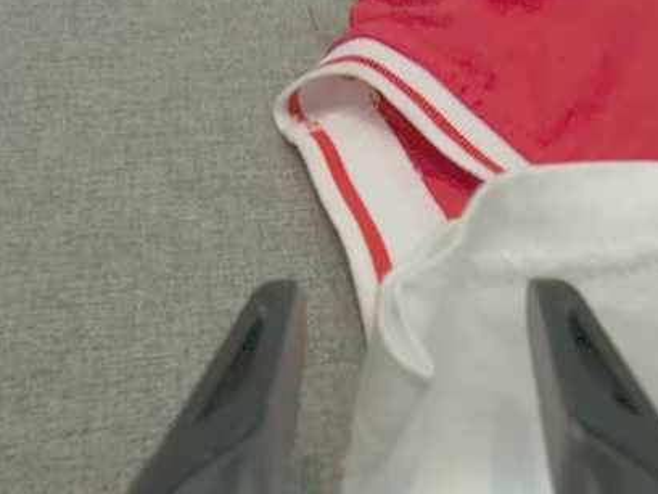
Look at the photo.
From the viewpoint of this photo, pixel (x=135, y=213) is 180 mm away.
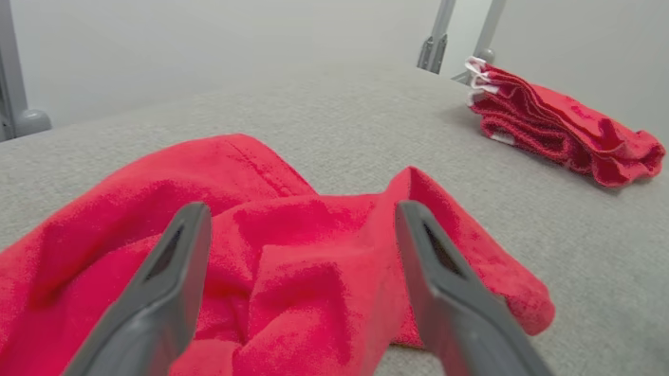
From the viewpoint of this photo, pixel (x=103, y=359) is 65 mm away.
